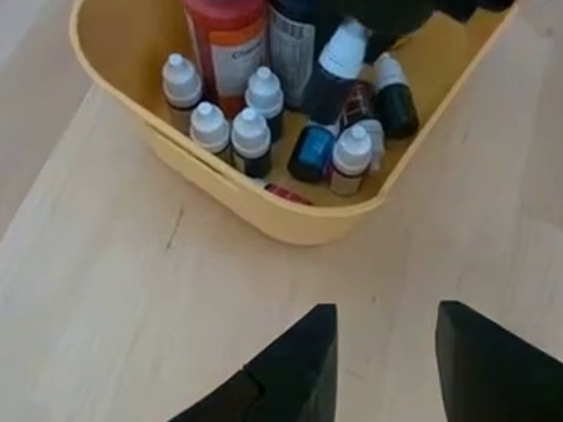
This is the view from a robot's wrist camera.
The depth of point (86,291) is 25.3 centimetres.
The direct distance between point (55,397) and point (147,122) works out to 12.4 centimetres.
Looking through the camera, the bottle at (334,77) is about 22.7 centimetres away.
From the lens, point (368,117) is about 27.5 centimetres away.
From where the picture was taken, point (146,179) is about 27.7 centimetres away.
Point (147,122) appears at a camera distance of 21.0 centimetres.
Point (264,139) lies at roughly 25.2 centimetres from the camera.
